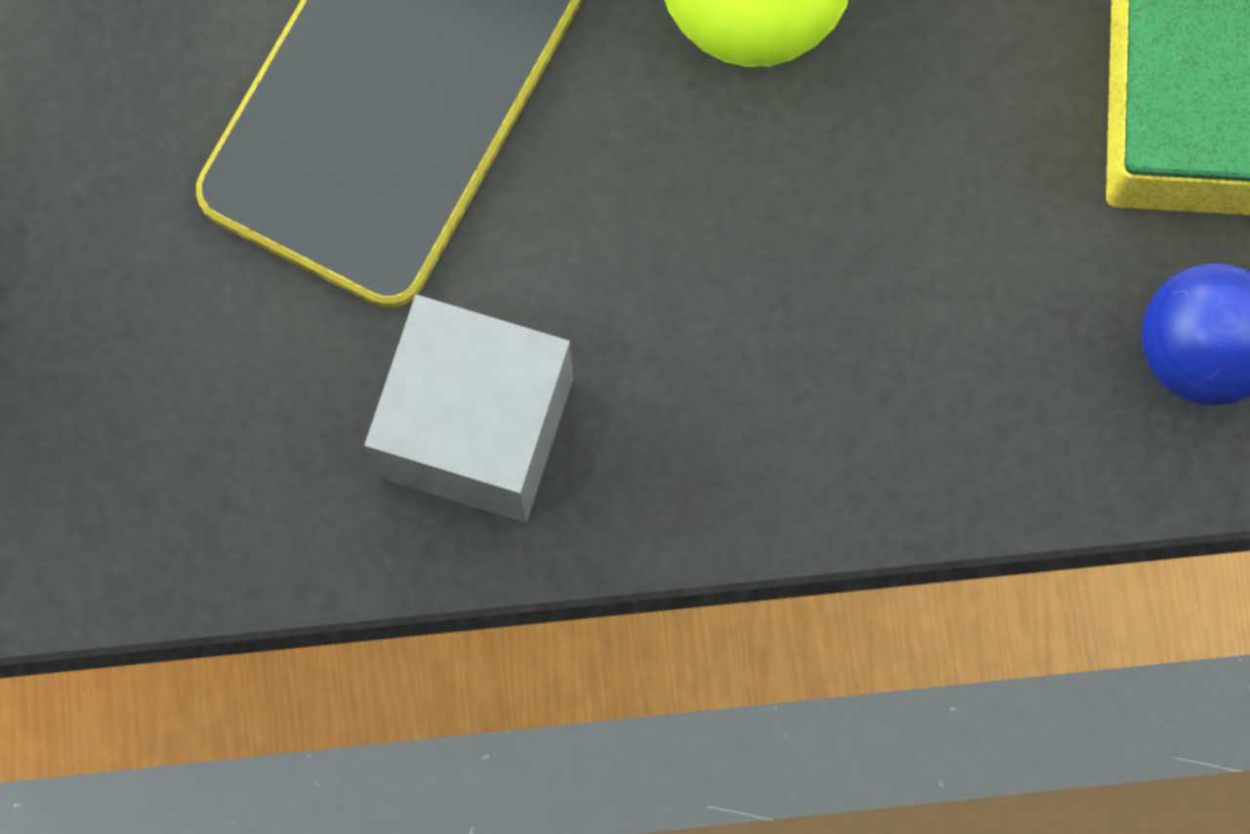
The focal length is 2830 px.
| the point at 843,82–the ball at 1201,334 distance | 143 millimetres |
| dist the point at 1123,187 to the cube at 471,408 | 212 millimetres |
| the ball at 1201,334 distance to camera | 835 millimetres |
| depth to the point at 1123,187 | 864 millimetres |
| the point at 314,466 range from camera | 869 millimetres |
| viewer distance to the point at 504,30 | 891 millimetres |
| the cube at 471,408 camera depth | 824 millimetres |
